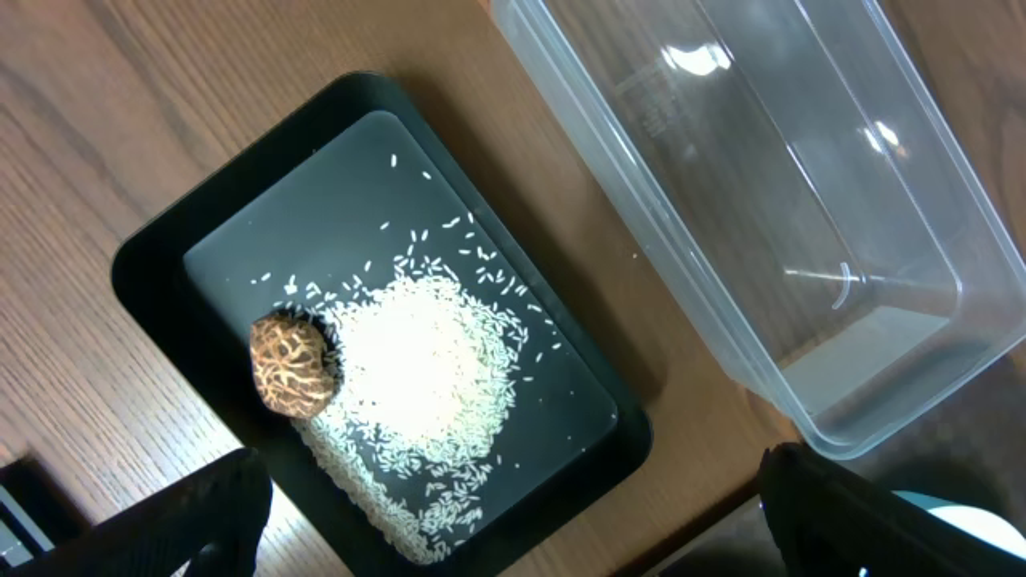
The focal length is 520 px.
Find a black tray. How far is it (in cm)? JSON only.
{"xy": [226, 238], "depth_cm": 31.2}
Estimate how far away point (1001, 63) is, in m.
0.340
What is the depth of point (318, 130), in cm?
30.1
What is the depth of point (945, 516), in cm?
31.5
